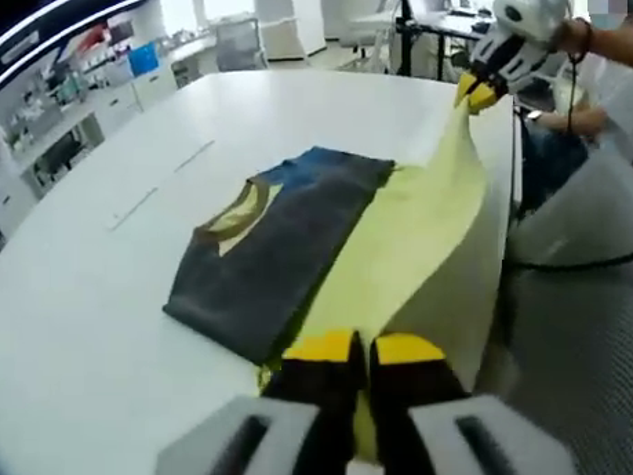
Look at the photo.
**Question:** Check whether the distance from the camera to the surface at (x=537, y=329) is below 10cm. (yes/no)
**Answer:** no

